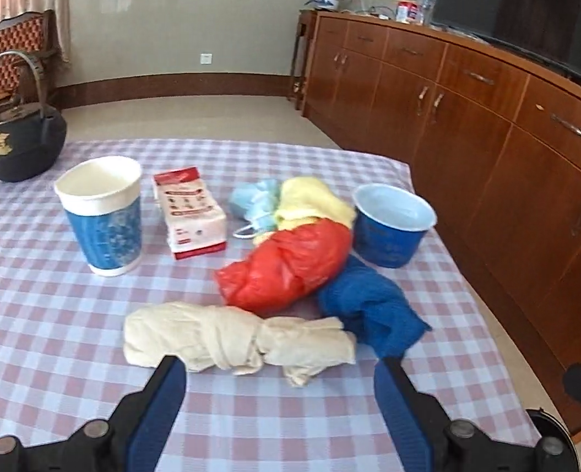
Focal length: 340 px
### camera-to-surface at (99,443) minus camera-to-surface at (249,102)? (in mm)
-2344 mm

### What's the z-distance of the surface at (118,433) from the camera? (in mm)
63 mm

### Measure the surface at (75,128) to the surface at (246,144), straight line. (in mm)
1878 mm

